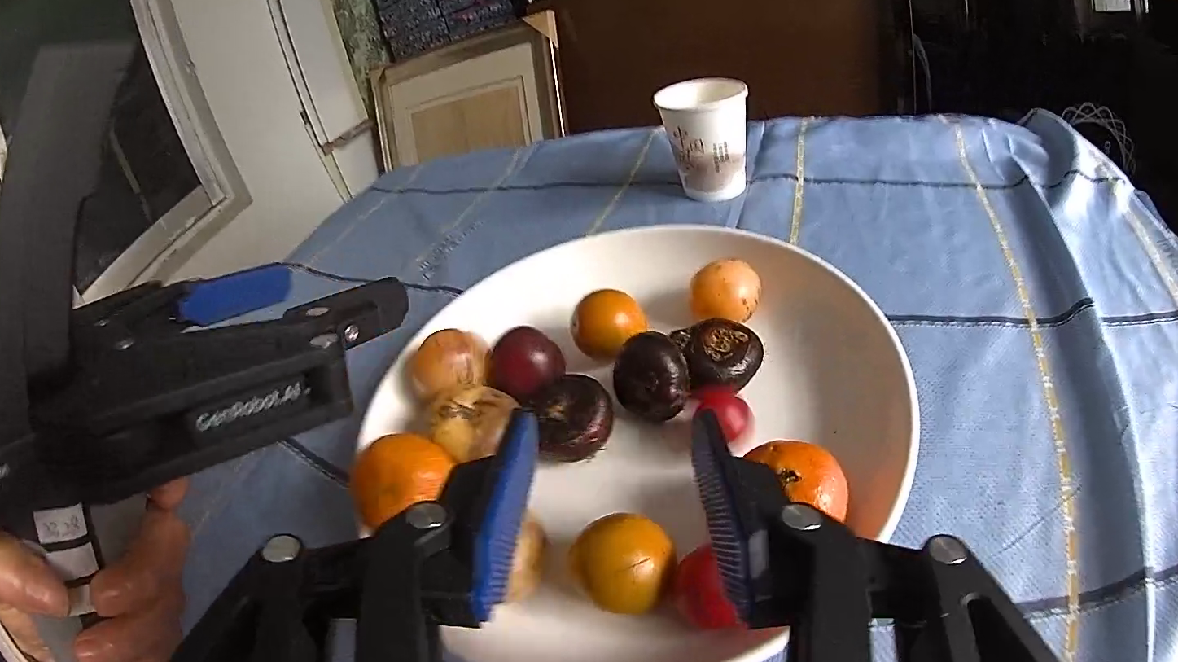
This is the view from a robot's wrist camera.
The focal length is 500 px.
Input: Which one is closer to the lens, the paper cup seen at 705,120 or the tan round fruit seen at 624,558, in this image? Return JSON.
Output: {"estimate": "tan round fruit"}
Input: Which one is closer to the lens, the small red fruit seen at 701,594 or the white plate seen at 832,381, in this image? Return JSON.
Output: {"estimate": "small red fruit"}
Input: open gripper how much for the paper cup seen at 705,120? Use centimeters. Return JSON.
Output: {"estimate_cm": 5.9}
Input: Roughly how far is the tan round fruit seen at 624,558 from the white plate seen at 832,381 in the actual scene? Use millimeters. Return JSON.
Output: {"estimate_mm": 130}
